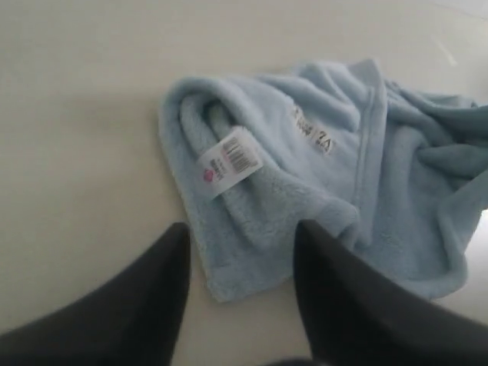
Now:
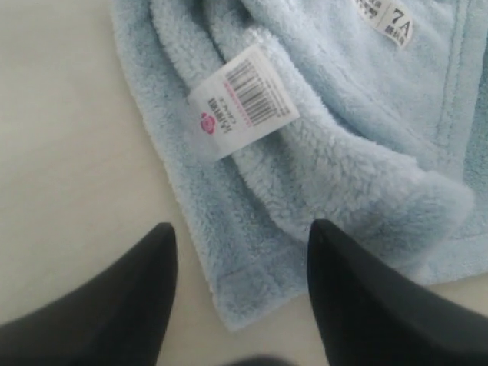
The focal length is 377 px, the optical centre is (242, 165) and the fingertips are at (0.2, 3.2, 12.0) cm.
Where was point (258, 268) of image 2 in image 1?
[237, 266]
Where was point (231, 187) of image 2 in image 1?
[220, 215]
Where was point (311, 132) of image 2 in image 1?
[270, 173]
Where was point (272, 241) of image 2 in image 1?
[244, 251]
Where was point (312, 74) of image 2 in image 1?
[270, 151]
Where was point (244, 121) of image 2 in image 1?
[232, 171]
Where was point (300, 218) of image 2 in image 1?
[264, 229]
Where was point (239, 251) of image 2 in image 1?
[224, 254]
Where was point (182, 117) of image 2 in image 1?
[193, 171]
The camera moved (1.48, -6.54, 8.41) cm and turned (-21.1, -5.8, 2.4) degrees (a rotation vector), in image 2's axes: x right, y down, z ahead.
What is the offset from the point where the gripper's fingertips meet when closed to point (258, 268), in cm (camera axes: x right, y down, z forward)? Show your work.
In image 1: (237, 266)
Lens distortion: small
With the camera's turn undone = (237, 266) rotated by (21.1, 5.8, -2.4) degrees = (277, 124)
Shift in y = 124 - 268 = -144 px
Pixels from centre = 124 - 165 = -41 px
Depth = (focal length * move down - pixels from centre * move ahead) / shift = (377 * (-6.54) - (-41) * 8.41) / (-144) = (-2465.58 - (-344.81)) / (-144) = -2120.77 / (-144) = 14.7 cm
Right of the camera = (x - centre x) * depth / focal length = (258 - 242) * 14.7 / 377 = 0.6 cm
Down from the camera = (y - centre y) * depth / focal length = (268 - 165) * 14.7 / 377 = 4.0 cm
From the fingertips = (right, down, depth) - fingertips = (0.6, 4.0, 14.7) - (0.2, 3.2, 12.0) = (0.4, 0.8, 2.7) cm
Between the fingers? no
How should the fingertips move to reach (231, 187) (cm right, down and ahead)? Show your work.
In image 1: (220, 215)
Lens distortion: small
With the camera's turn undone = (220, 215) rotated by (21.1, 5.8, -2.4) degrees = (258, 74)
Shift in y = 74 - 187 = -113 px
Pixels from centre = 74 - 165 = -91 px
Depth = (focal length * move down - pixels from centre * move ahead) / shift = (377 * (-6.54) - (-91) * 8.41) / (-113) = (-2465.58 - (-765.31)) / (-113) = -1700.27 / (-113) = 15.0 cm
Right of the camera = (x - centre x) * depth / focal length = (231 - 242) * 15.0 / 377 = -0.4 cm
Down from the camera = (y - centre y) * depth / focal length = (187 - 165) * 15.0 / 377 = 0.9 cm
From the fingertips = (right, down, depth) - fingertips = (-0.4, 0.9, 15.0) - (0.2, 3.2, 12.0) = (-0.6, -2.3, 3.0) cm
Between the fingers? no
